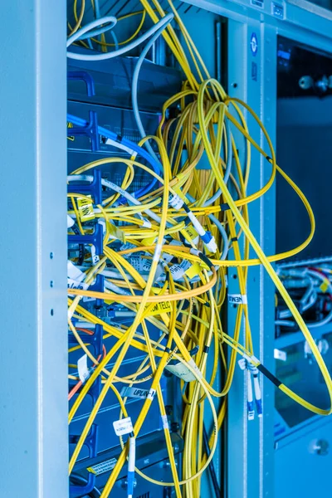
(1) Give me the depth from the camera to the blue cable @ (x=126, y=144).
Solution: 34.3 inches.
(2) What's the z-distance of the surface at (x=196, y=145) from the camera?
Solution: 38.0 inches.
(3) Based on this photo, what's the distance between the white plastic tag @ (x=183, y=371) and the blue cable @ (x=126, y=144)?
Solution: 9.3 inches.
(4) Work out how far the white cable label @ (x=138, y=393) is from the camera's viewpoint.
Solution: 36.4 inches.
